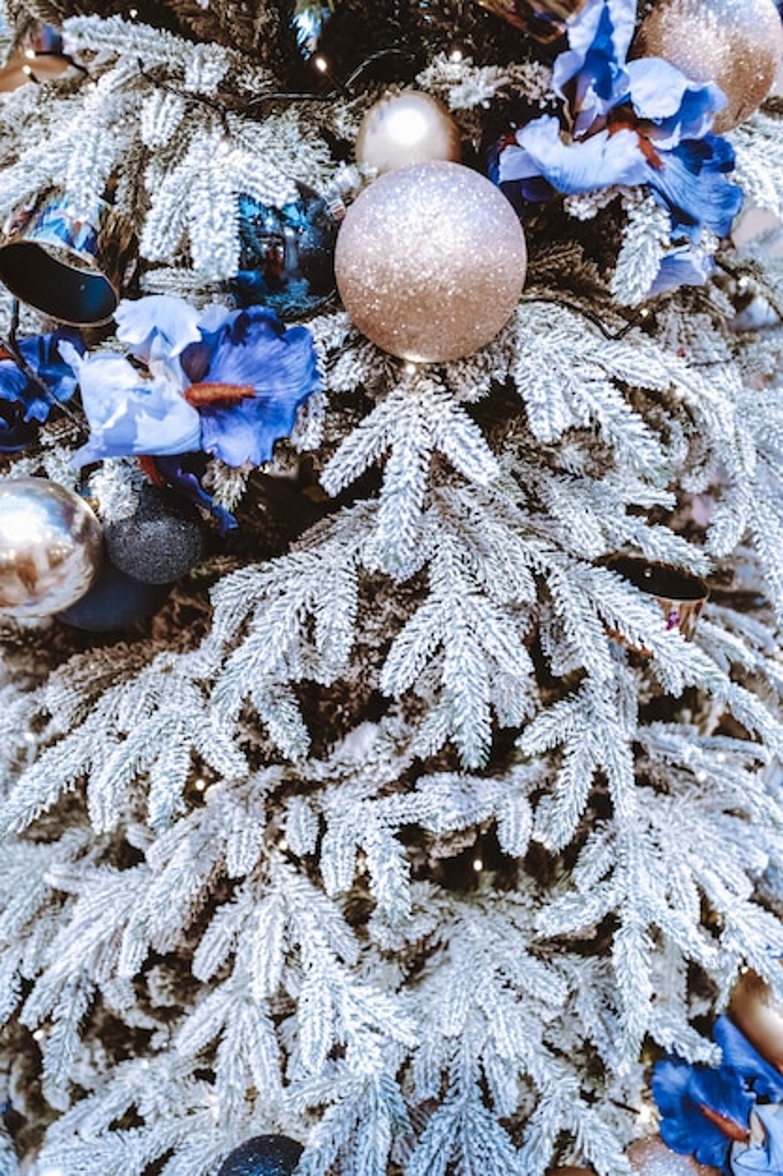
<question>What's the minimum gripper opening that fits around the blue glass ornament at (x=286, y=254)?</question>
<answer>6.9 centimetres</answer>
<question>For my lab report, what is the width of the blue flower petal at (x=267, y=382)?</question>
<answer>6.4 centimetres</answer>
